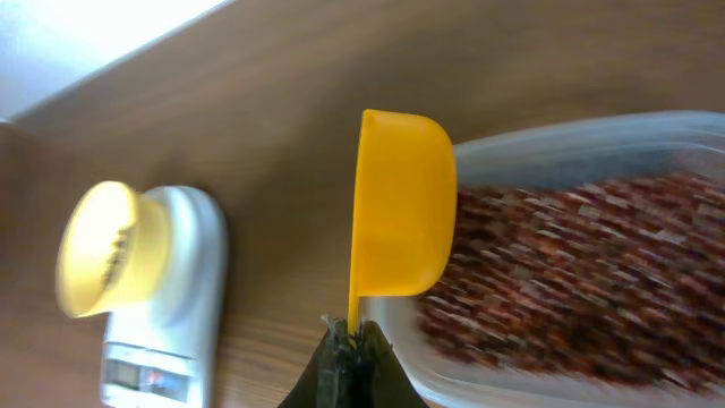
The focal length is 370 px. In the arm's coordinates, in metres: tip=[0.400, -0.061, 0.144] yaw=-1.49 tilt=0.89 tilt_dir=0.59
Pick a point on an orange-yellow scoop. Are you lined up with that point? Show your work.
Orange-yellow scoop: at (403, 215)
Where the gripper would land if it went straight down: (470, 331)
Gap right in the image ~ 0.013 m (measured in the arm's xy plane; from this camera angle, the point appears left of the landing spot)
Gap up in the image ~ 0.031 m
Image right, in the arm's axes = (cos(yaw), sin(yaw)) = (cos(-1.49), sin(-1.49)) = (0.081, -0.997)
Image up, in the arm's axes = (-sin(yaw), cos(yaw)) = (0.997, 0.081)
Move = gap right * image right + gap up * image up = 0.013 * (0.081, -0.997) + 0.031 * (0.997, 0.081) = (0.032, -0.010) m
Goal = tip + move = (0.400, -0.061) + (0.032, -0.010) = (0.432, -0.071) m
Distance to move = sqrt(0.032**2 + (-0.010)**2) = 0.034 m
Lined up (within 0.02 m)? 0.034 >= 0.02, so no
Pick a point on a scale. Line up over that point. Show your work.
Scale: at (162, 329)
Where the gripper would land if it went straight down: (470, 331)
Gap right in the image ~ -0.289 m
Gap up in the image ~ -0.003 m
Image right, in the arm's axes = (cos(yaw), sin(yaw)) = (cos(-1.49), sin(-1.49)) = (0.081, -0.997)
Image up, in the arm's axes = (-sin(yaw), cos(yaw)) = (0.997, 0.081)
Move = gap right * image right + gap up * image up = -0.289 * (0.081, -0.997) + (-0.003) * (0.997, 0.081) = (-0.026, 0.288) m
Goal = tip + move = (0.400, -0.061) + (-0.026, 0.288) = (0.374, 0.227) m
Distance to move = sqrt((-0.026)**2 + 0.288**2) = 0.289 m
Lined up before the move (within 0.02 m)? 0.289 >= 0.02, so no
